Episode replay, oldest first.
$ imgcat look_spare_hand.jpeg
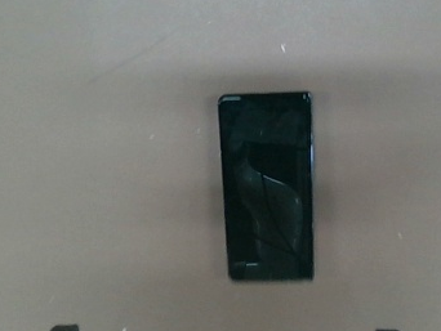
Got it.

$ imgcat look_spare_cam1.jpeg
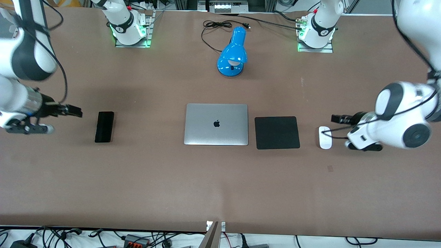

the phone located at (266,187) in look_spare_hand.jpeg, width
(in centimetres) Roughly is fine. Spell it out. Seven centimetres.
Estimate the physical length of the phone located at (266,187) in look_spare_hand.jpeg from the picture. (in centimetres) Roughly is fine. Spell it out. Sixteen centimetres.
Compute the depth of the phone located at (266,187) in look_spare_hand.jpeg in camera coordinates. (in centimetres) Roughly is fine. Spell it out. Thirty-nine centimetres.
